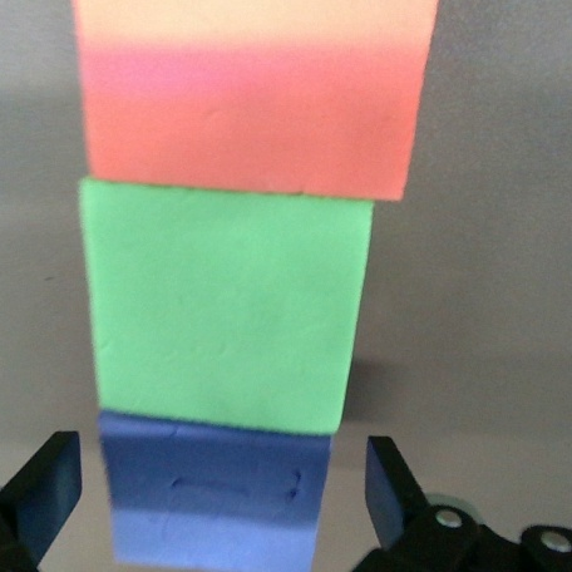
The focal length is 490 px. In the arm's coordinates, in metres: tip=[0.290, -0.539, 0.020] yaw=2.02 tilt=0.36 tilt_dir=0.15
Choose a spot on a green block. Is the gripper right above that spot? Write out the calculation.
Green block: at (223, 292)
Going straight down, the gripper lands at: (224, 460)
Error right in the picture: about 0.009 m
Error up in the picture: about 0.078 m
Picture right, in the arm's axes = (cos(yaw), sin(yaw)) = (cos(2.02), sin(2.02)) = (-0.434, 0.901)
Picture up, in the arm's axes = (-sin(yaw), cos(yaw)) = (-0.901, -0.434)
Move = error right * picture right + error up * picture up = 0.009 * (-0.434, 0.901) + 0.078 * (-0.901, -0.434) = (-0.074, -0.026) m
Goal = tip + move = (0.290, -0.539) + (-0.074, -0.026) = (0.216, -0.565) m
Distance to move = sqrt((-0.074)^2 + (-0.026)^2) = 0.078 m
Lined up (within 0.02 m)? 0.078 >= 0.02, so no
